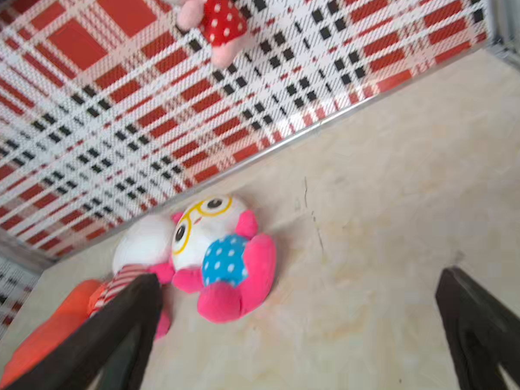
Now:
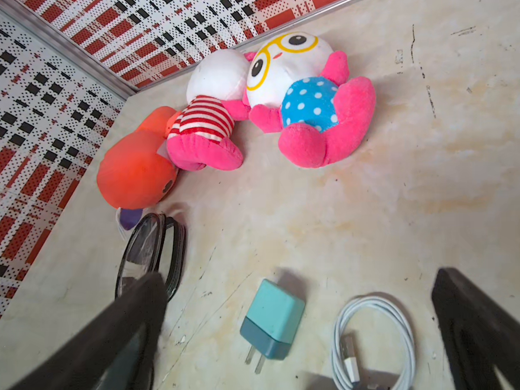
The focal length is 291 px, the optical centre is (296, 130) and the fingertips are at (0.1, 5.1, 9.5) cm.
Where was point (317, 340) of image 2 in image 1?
out of view
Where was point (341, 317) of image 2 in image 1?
out of view
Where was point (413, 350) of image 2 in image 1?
out of view
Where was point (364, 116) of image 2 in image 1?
[268, 266]
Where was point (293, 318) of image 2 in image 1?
out of view
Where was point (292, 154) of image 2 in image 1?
[210, 314]
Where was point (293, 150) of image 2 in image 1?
[210, 310]
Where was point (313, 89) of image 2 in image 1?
[227, 248]
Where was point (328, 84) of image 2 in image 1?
[240, 241]
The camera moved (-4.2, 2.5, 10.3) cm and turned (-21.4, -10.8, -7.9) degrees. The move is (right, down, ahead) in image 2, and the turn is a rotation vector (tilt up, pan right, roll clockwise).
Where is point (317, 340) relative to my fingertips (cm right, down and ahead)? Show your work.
In image 1: out of view, so can't triangulate
Depth by eye ~ 24.7 cm
Right of the camera ~ 1.8 cm
Down from the camera ~ 16.7 cm
From the fingertips = (right, down, depth) - fingertips = (1.8, 16.7, 24.7) - (0.1, 5.1, 9.5) = (1.7, 11.6, 15.2) cm
Would the fingertips close on that exact spot? no
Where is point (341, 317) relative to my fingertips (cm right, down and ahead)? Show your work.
In image 1: out of view, so can't triangulate
Depth by eye ~ 23.9 cm
Right of the camera ~ 3.7 cm
Down from the camera ~ 14.3 cm
From the fingertips = (right, down, depth) - fingertips = (3.7, 14.3, 23.9) - (0.1, 5.1, 9.5) = (3.6, 9.2, 14.4) cm
Would the fingertips close on that exact spot? no
